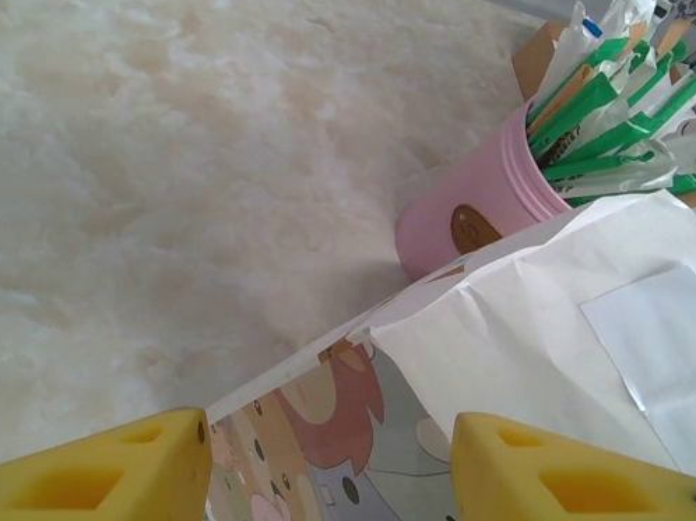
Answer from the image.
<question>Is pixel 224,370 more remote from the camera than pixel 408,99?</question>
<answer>Nope</answer>
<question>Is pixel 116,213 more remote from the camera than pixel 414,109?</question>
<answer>Nope</answer>
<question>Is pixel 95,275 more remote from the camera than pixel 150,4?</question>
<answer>Nope</answer>
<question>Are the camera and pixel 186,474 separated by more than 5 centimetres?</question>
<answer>Yep</answer>
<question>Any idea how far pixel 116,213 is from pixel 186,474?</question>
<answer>31.9 centimetres</answer>
